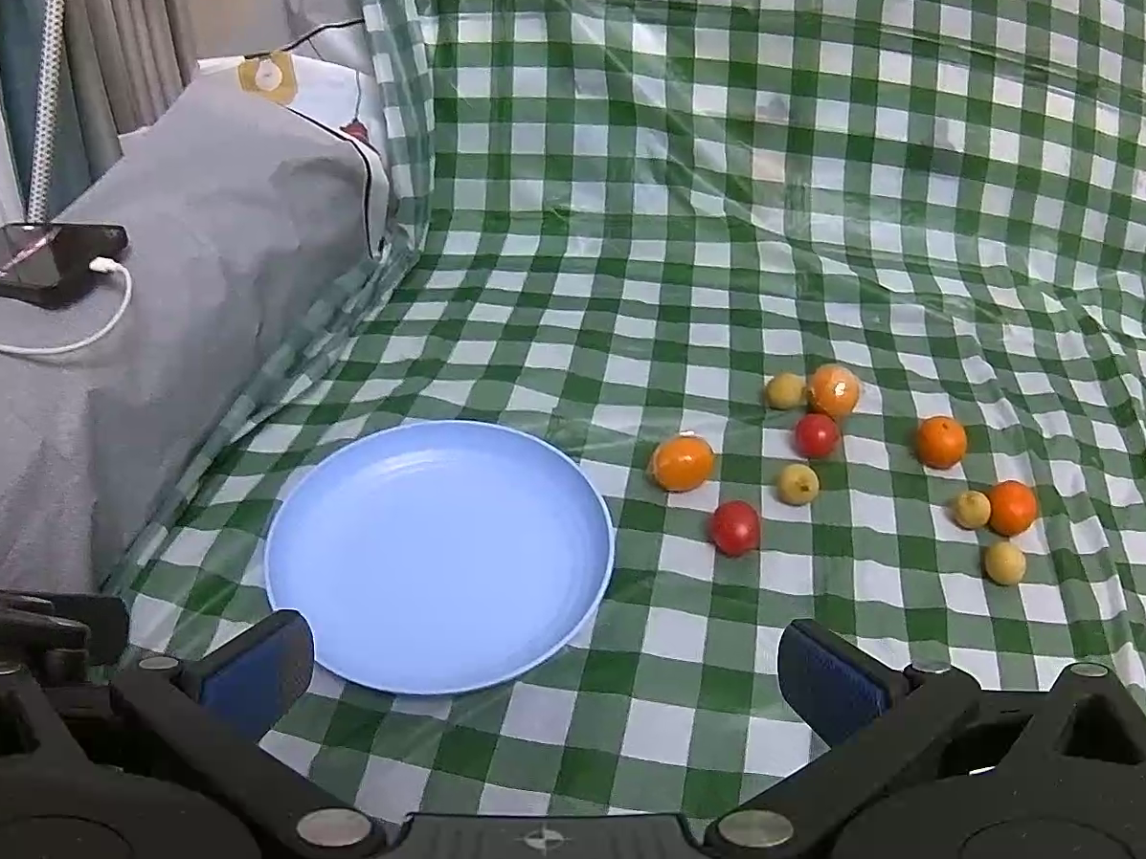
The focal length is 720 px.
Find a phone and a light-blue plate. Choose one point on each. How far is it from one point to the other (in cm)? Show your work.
Phone: at (28, 262), depth ≈ 36.3 cm
Light-blue plate: at (443, 556), depth ≈ 40.7 cm
Difference across the image ≈ 33.2 cm
Depth difference = 40.7 - 36.3 = 4.4 cm
Straight-line distance = √(difference across the image² + depth difference²) = √(33.2² + 4.4²) = 33.5 cm
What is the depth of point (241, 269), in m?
0.469
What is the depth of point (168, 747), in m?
0.068
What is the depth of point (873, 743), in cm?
6.9
